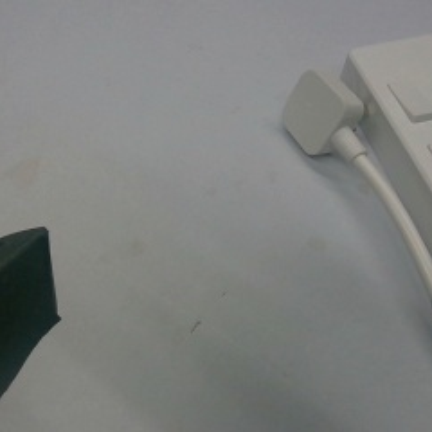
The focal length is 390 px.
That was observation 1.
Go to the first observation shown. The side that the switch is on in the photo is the right.
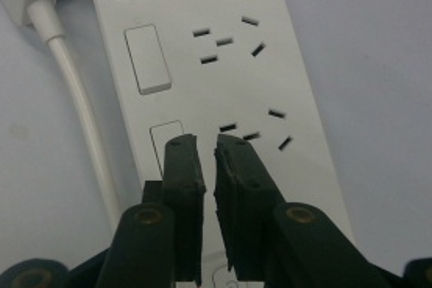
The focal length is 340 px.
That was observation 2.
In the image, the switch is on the left.
